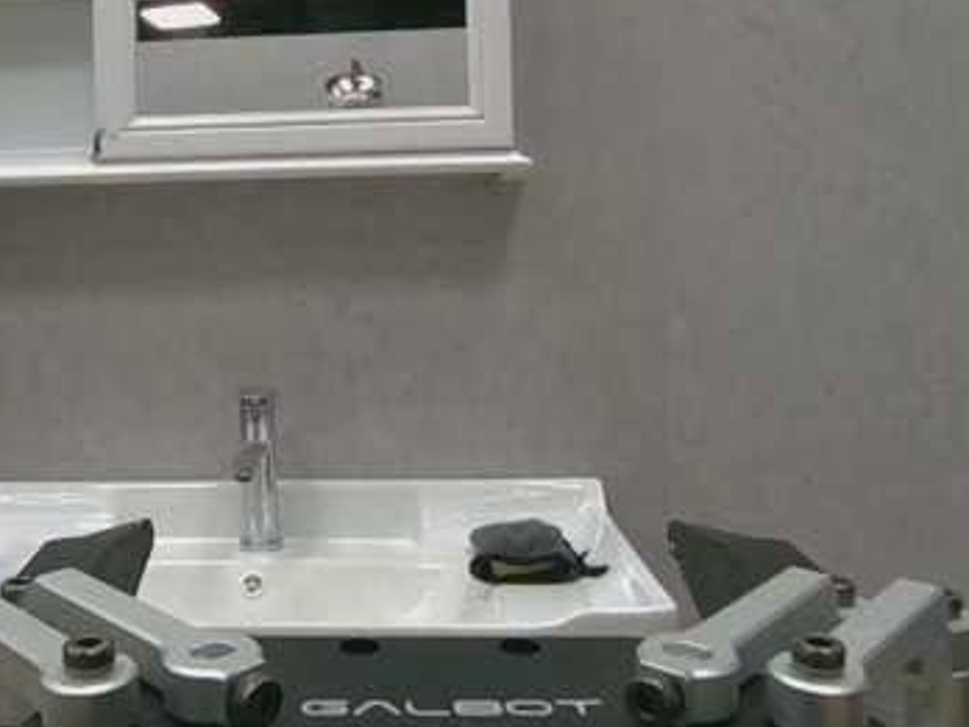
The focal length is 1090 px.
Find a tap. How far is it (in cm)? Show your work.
Location: (251, 466)
Endpoints: (251, 391), (258, 549)
Apparent span = √((258 − 251)² + (549 − 391)²) = 158 px
True span ≈ 18.7 cm
Depth = focal length × true span ÷ apparent span = 1090 × 18.7 ÷ 158 = 129.0 cm
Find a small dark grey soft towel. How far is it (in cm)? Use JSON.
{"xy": [530, 550], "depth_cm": 110.5}
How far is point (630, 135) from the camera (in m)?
1.31
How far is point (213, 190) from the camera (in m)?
1.35
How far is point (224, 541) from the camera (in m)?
1.30
